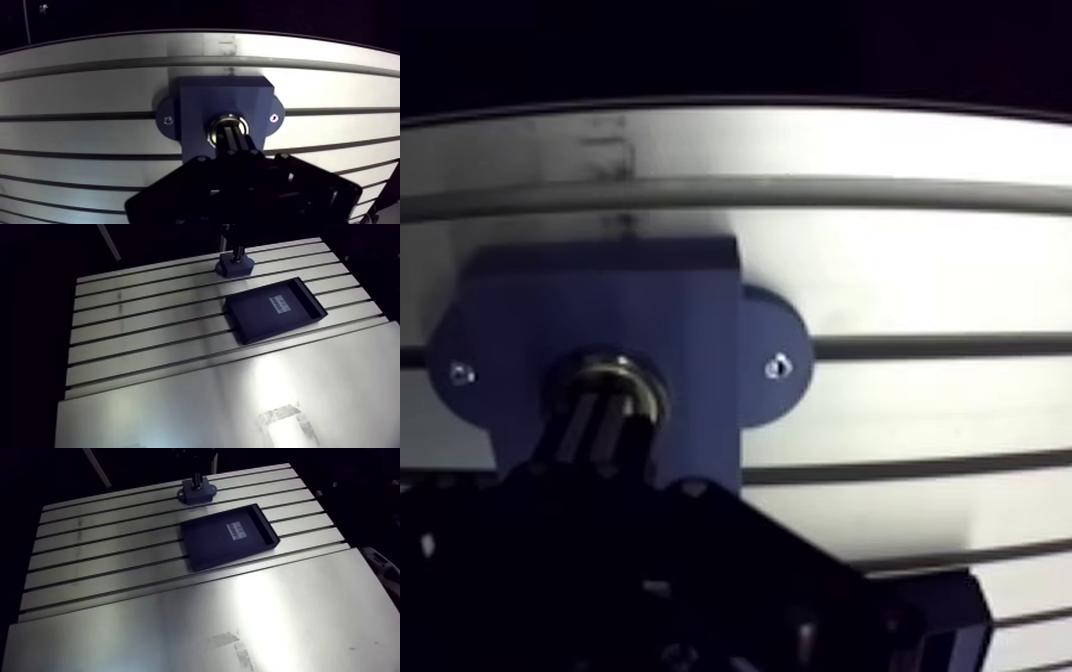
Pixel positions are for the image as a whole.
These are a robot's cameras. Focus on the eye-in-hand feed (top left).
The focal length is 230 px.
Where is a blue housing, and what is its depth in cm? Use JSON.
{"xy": [221, 95], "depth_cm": 17.4}
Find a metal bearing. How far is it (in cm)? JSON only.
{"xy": [228, 118], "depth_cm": 17.6}
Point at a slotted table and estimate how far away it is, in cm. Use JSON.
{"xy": [89, 89], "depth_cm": 19.3}
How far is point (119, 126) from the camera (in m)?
0.214
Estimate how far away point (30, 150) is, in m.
0.231
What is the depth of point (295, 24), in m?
0.174
